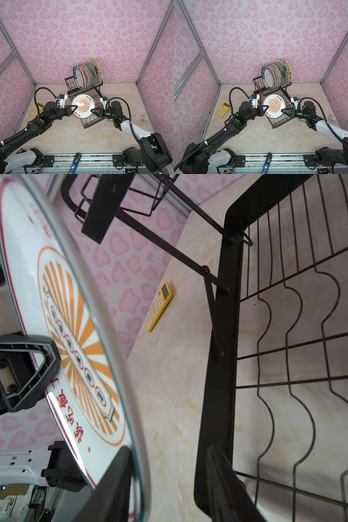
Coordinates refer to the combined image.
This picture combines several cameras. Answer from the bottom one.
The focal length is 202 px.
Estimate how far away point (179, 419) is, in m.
0.373
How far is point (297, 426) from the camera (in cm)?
19.7
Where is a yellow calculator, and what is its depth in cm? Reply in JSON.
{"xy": [160, 306], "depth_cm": 60.1}
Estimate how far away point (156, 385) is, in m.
0.481
